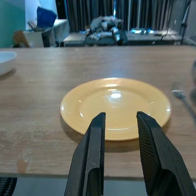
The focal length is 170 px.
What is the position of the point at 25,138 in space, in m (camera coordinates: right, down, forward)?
(-0.118, 0.065, 0.275)

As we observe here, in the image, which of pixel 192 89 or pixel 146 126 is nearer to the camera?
pixel 146 126

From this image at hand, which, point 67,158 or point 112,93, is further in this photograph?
point 112,93

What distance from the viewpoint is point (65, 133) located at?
0.913 feet

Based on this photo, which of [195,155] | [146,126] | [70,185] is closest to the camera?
[70,185]

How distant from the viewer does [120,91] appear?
1.207 ft

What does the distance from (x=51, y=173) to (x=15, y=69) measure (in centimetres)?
43.6

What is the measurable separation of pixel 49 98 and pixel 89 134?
12.46 inches

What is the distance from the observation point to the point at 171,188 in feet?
0.209

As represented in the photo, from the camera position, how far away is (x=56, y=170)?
21.9 centimetres

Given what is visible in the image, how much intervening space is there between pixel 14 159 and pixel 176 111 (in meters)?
0.281

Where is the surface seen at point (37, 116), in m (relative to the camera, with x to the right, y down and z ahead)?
(-0.115, 0.035, 0.325)

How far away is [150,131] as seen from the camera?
84 mm

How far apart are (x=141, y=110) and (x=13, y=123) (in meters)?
0.237

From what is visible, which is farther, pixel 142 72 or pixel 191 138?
pixel 142 72

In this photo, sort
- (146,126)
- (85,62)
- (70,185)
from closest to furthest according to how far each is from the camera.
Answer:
1. (70,185)
2. (146,126)
3. (85,62)

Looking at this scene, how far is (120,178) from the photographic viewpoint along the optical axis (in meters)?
0.204

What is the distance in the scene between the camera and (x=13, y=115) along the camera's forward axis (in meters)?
0.333

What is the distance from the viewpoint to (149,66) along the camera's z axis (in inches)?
20.48

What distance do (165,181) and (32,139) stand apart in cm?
24.6

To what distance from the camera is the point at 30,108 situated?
35.0 cm

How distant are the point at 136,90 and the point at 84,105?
0.120 meters

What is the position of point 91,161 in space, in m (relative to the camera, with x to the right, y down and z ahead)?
(-0.002, 0.026, 0.068)
